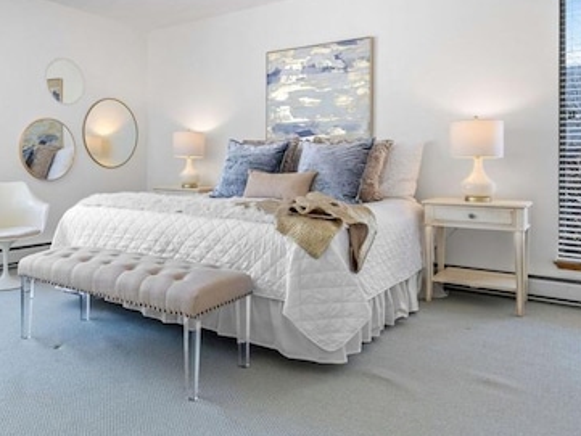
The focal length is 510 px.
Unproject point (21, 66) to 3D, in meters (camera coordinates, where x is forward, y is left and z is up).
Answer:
(4.38, 2.53, 1.42)

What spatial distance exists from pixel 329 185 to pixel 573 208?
1.71 m

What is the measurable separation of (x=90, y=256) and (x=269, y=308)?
99 centimetres

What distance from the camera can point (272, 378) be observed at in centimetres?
249

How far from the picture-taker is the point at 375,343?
3.02 meters

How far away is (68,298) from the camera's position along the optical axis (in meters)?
3.60

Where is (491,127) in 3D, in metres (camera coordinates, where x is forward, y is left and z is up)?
(3.67, -1.35, 0.63)

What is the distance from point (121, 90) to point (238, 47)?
4.83 feet

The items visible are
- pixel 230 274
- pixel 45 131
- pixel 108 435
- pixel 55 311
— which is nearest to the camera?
pixel 108 435

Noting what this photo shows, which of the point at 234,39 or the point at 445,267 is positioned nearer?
the point at 445,267

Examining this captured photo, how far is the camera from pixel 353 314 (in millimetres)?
2636

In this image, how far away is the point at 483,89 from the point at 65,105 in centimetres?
384

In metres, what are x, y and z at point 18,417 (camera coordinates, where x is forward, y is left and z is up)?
(1.97, 1.07, -0.78)

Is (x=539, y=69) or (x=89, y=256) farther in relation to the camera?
(x=539, y=69)

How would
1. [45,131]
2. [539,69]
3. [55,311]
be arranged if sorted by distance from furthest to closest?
[45,131], [539,69], [55,311]

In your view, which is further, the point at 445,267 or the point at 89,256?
the point at 445,267

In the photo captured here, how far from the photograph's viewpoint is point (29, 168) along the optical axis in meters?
4.57

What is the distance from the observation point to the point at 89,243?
3.25 m

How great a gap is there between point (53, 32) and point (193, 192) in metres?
2.14

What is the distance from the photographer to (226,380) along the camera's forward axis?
245cm

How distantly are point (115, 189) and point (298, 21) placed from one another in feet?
8.88

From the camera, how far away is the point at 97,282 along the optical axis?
2.42 m

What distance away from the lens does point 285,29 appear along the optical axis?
16.0 ft
